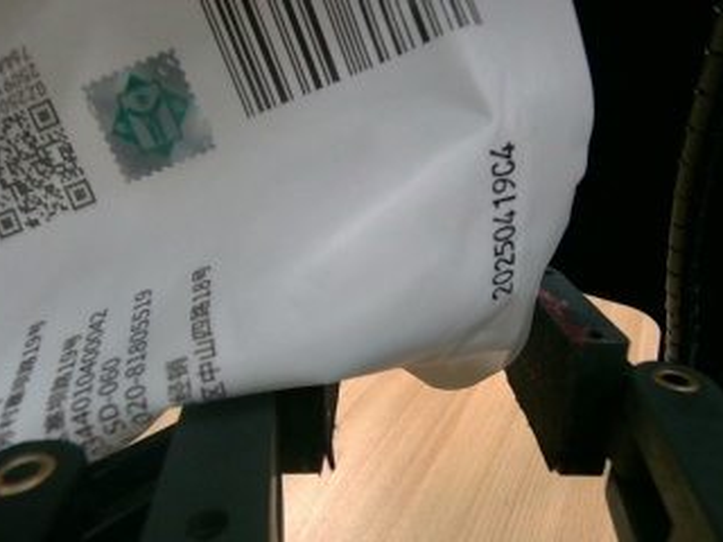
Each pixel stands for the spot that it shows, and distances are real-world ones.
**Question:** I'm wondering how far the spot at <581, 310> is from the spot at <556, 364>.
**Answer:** The distance of the spot at <556, 364> from the spot at <581, 310> is about 1 cm.

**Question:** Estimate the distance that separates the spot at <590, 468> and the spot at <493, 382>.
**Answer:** The spot at <493, 382> lies at a distance from the spot at <590, 468> of about 22 cm.

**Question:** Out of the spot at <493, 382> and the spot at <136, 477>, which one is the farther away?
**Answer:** For the spot at <493, 382> versus the spot at <136, 477>, the deeper object is the spot at <493, 382>.

